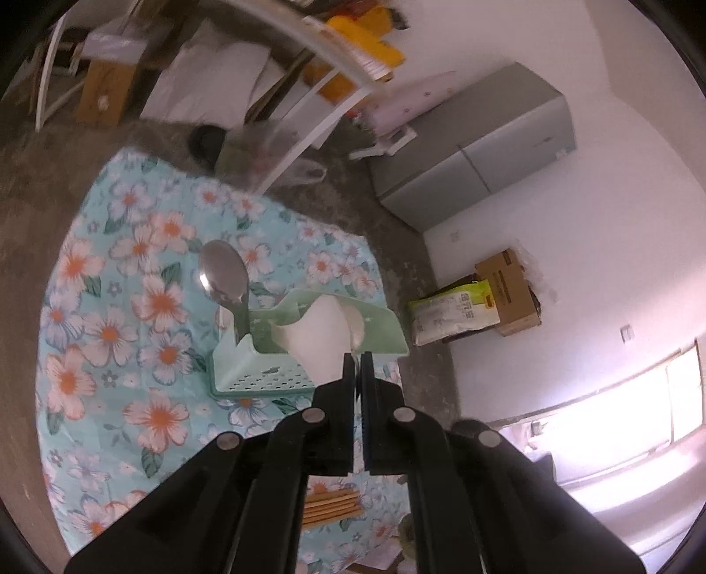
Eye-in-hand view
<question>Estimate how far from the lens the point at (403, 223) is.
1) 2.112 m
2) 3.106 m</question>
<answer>1</answer>
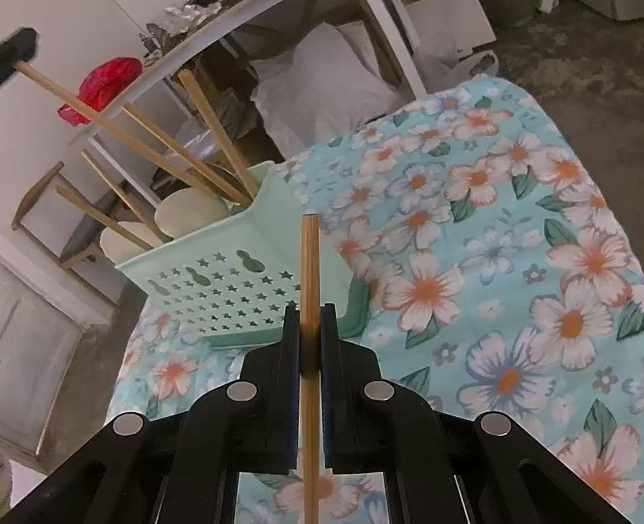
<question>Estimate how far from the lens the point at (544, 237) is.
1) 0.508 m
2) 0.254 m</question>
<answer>2</answer>
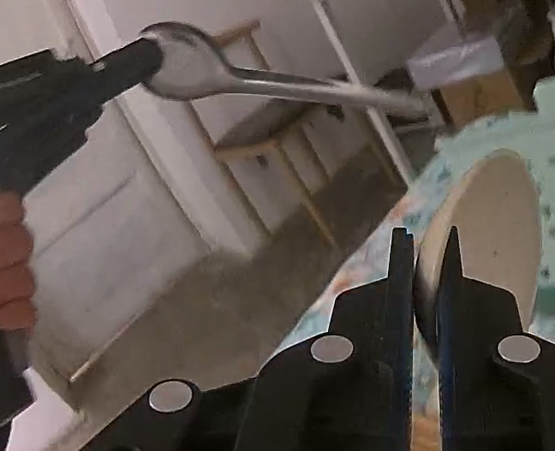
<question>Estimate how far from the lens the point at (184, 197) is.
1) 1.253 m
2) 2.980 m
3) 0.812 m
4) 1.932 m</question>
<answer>4</answer>
